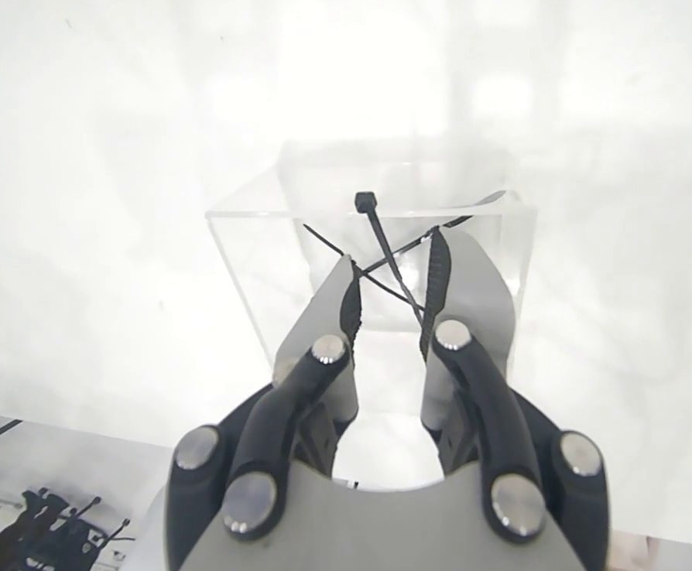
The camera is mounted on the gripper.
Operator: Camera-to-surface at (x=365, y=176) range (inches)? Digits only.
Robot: 5.0
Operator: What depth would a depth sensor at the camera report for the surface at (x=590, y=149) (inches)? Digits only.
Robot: 3.9
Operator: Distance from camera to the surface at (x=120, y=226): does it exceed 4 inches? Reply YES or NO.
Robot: YES
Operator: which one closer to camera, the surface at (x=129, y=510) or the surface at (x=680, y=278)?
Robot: surface at (x=680, y=278)
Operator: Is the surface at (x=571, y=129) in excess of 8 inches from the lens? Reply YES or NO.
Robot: NO
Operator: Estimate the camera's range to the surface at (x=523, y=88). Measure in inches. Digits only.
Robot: 3.7
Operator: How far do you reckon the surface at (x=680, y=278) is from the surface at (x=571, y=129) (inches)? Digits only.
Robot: 2.9
